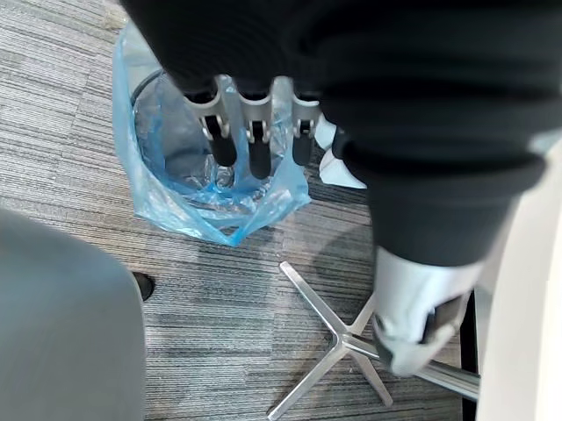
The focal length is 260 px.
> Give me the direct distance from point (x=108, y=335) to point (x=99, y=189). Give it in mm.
468
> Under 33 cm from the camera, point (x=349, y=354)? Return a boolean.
False
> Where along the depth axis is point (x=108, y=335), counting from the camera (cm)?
15.3
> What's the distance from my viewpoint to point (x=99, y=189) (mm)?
517
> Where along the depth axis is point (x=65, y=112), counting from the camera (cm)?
51.9
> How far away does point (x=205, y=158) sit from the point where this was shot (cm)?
54.4
